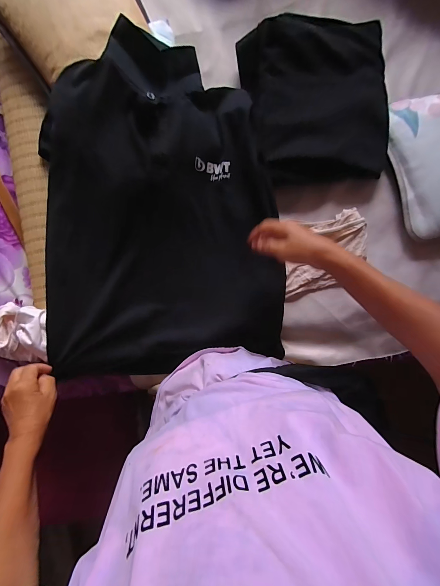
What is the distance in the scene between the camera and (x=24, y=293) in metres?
0.566

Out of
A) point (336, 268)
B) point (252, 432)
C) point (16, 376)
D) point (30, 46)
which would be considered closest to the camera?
point (252, 432)

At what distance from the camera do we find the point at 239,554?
5.68 inches

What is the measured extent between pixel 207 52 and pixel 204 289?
1.543 ft

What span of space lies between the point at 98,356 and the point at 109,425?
231 millimetres

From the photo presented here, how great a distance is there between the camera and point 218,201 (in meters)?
0.524

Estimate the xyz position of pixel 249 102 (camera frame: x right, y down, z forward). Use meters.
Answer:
(0.053, -0.336, 0.492)

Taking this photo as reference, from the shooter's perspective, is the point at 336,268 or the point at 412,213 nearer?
the point at 336,268

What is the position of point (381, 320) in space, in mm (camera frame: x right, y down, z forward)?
(196, 34, 332)

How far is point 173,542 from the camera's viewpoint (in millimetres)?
165

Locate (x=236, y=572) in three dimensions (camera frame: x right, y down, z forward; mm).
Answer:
(9, 145, 137)

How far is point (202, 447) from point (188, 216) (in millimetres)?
395

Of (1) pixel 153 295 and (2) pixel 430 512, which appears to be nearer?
(2) pixel 430 512

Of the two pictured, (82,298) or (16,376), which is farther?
(82,298)

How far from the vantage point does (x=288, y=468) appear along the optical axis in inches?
7.36

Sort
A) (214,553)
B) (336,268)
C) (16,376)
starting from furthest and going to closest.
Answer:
(16,376) → (336,268) → (214,553)

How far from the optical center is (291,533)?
15.1cm

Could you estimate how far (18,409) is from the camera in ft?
1.286

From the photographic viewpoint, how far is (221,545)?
150 millimetres

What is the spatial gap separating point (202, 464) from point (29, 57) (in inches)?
26.36

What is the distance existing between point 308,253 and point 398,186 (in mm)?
290

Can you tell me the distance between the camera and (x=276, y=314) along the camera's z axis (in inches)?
20.29

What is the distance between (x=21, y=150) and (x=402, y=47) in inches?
29.02
